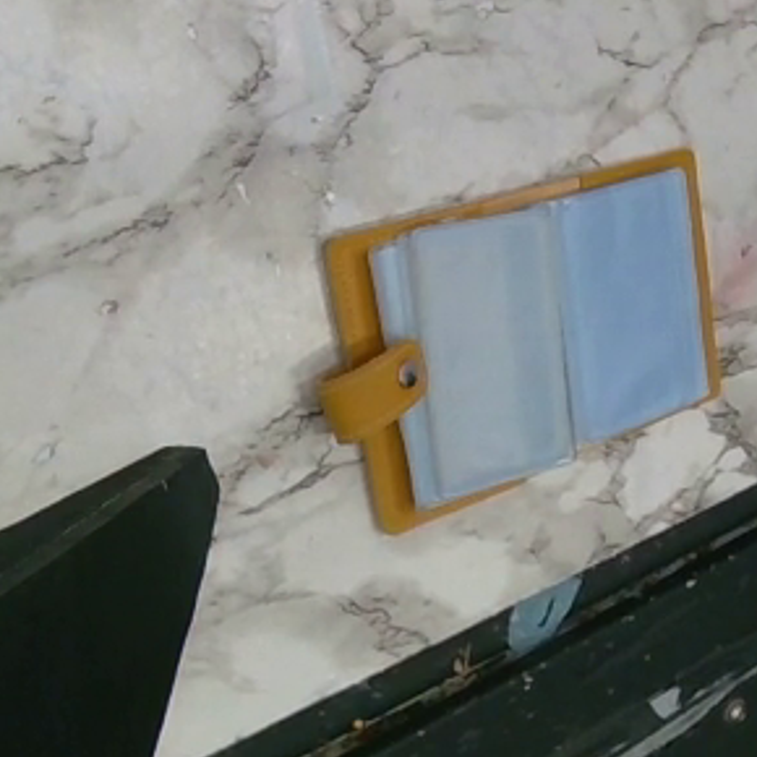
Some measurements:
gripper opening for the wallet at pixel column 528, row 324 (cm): 9.8
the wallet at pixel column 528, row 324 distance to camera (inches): 14.1
